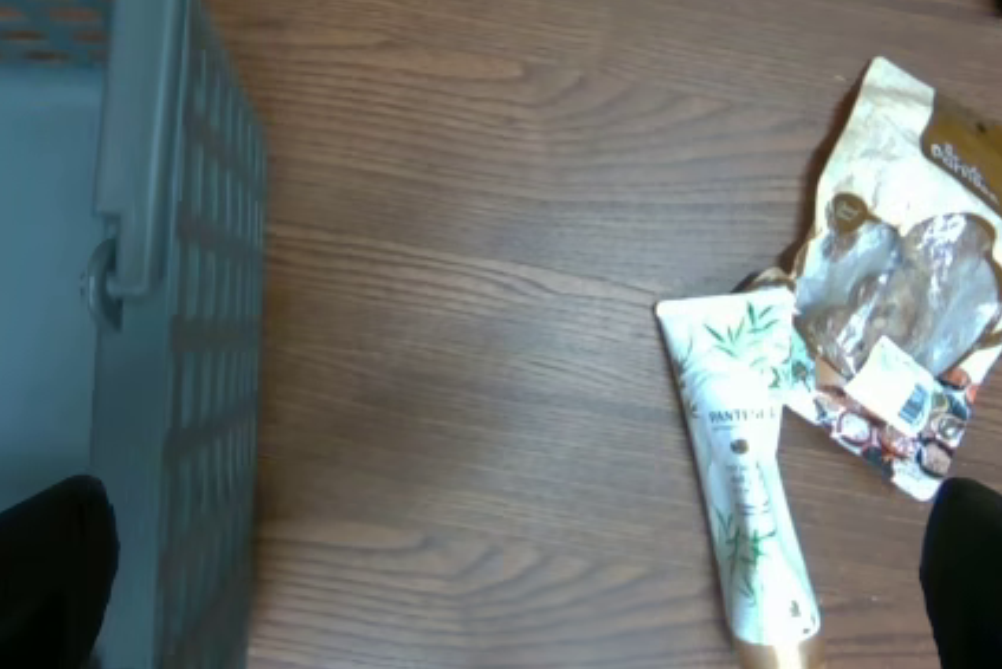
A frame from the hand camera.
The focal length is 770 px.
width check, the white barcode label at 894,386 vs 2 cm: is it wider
Yep.
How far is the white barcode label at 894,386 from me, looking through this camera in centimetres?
43.5 cm.
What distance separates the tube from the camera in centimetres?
Depth: 43.0 cm.
